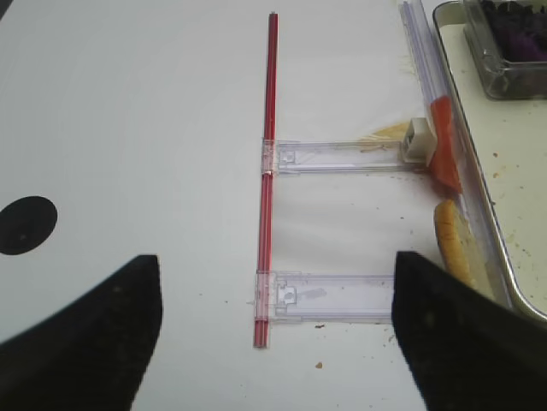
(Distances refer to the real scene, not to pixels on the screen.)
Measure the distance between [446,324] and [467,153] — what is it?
0.334 m

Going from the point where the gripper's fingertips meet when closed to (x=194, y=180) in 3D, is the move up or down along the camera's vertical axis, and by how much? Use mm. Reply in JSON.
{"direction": "up", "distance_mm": 34}

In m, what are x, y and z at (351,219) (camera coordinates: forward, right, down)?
(0.370, 0.068, 0.030)

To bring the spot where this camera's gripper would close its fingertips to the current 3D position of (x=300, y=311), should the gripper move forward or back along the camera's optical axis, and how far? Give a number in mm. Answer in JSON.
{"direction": "forward", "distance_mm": 209}

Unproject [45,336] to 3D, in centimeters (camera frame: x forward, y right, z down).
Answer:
(7.6, -4.1, 2.7)

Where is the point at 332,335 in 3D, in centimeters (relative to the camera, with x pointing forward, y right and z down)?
(32.0, 4.4, 11.3)

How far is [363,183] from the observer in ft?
1.277

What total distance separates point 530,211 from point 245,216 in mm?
246

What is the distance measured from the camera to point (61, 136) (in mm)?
449

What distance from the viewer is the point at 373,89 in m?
0.453

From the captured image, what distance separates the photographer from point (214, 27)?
0.531 metres

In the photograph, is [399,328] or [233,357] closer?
[399,328]

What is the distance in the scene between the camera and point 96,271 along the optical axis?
1.186 ft

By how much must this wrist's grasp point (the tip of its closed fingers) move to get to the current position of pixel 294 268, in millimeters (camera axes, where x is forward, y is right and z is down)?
(229, 16, 41)

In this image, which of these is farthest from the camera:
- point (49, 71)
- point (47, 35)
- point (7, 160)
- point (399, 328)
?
point (47, 35)

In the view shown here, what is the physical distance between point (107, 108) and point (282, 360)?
0.327 metres

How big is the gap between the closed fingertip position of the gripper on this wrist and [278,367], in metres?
0.216

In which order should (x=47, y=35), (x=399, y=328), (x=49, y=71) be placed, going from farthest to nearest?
1. (x=47, y=35)
2. (x=49, y=71)
3. (x=399, y=328)

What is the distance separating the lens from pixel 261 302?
1.103ft

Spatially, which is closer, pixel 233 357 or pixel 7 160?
pixel 233 357

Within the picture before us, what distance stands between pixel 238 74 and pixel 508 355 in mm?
449

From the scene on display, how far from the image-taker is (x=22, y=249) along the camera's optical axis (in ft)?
1.241

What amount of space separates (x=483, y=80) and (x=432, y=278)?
0.404 metres

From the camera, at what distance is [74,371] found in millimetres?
73

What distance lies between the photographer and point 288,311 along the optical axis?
1.086 feet

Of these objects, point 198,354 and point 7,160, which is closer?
point 198,354

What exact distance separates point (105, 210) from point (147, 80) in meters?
0.172
